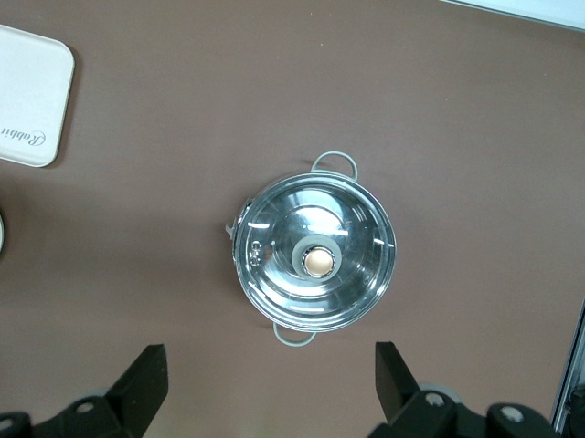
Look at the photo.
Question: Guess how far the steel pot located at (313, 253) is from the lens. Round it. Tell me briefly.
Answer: 0.48 metres from the camera.

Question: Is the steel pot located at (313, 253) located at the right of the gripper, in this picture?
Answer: yes

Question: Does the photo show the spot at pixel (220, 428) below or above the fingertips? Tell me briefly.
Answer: The spot at pixel (220, 428) appears below the fingertips in the photo.

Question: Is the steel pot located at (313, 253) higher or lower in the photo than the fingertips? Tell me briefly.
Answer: In the photo, the steel pot located at (313, 253) appears higher than the fingertips.

